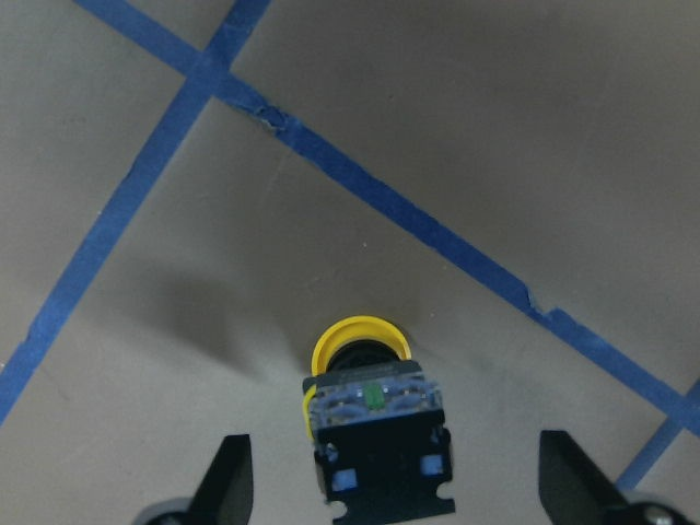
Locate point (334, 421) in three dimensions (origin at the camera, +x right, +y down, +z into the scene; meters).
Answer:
(-0.005, 0.041, 0.132)

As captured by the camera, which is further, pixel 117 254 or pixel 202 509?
pixel 117 254

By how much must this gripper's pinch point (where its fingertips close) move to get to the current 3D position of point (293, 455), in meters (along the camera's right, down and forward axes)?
(-0.037, 0.021, 0.048)

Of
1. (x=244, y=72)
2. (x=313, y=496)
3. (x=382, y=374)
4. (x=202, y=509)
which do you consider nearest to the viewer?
(x=202, y=509)

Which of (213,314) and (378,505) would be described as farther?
(213,314)

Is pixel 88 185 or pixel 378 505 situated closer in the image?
pixel 378 505

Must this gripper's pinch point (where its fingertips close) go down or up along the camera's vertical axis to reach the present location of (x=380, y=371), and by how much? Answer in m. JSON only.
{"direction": "up", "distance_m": 0.025}

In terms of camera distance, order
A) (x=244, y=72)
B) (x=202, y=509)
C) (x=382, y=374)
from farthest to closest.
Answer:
(x=244, y=72)
(x=382, y=374)
(x=202, y=509)

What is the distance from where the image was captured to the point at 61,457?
0.200 metres

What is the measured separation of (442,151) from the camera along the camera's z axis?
19.1 cm

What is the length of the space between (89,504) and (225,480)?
12.3cm

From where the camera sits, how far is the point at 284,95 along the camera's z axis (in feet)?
0.601

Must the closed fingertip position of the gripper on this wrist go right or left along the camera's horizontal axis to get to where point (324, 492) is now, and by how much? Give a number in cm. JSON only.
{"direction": "left", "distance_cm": 2.0}

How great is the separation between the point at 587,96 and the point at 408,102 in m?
0.069

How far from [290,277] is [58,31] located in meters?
0.117

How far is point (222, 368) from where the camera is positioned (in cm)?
19.9

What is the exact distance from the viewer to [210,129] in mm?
183

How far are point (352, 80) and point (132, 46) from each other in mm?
77

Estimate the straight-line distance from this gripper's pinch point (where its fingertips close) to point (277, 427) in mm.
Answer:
63

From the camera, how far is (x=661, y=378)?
0.216 metres

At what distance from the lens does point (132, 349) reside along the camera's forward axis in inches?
7.68

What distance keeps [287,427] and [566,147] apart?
0.156 metres

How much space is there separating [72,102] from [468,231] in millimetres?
151

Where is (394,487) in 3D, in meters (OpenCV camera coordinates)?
(0.011, 0.057, 0.130)

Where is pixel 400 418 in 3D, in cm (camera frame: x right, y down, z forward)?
(1.2, 4.0, 13.1)

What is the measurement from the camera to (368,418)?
5.16 inches

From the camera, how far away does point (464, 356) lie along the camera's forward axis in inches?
8.14
